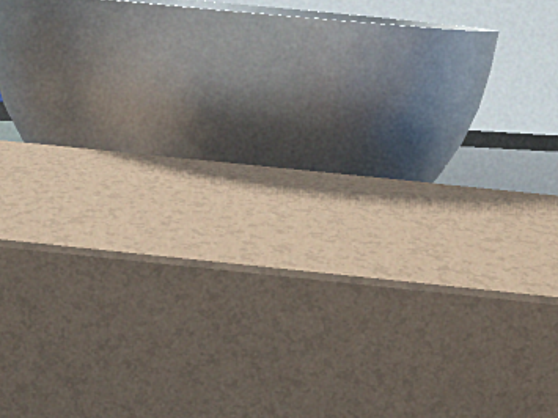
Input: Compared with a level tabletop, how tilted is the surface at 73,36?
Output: About 89 degrees
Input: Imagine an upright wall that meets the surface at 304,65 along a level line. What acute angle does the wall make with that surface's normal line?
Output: About 88 degrees
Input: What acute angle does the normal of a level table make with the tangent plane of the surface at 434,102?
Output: About 7 degrees
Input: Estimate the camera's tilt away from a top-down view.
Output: About 71 degrees
